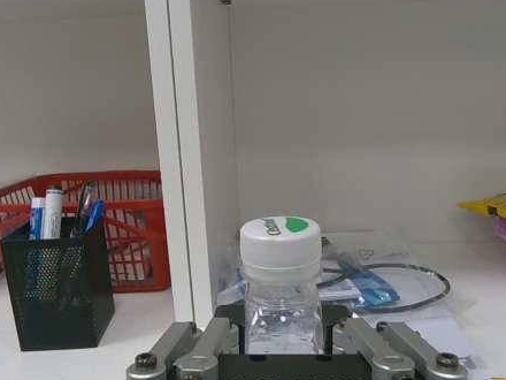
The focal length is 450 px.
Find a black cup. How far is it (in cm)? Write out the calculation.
Pixel: (55, 286)
Opposite edges: (10, 293), (110, 274)
Apparent size = √((110 − 10)² + (293 − 274)²) = 102 px
Physical size ≈ 9.2 cm
Distance from the camera = focal length × physical size / apparent size = 450 × 9.2 / 102 = 40.6 cm
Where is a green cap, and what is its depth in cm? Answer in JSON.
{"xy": [281, 242], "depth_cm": 17.7}
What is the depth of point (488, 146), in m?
0.61
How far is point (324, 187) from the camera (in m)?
0.64
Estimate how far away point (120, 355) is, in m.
0.41
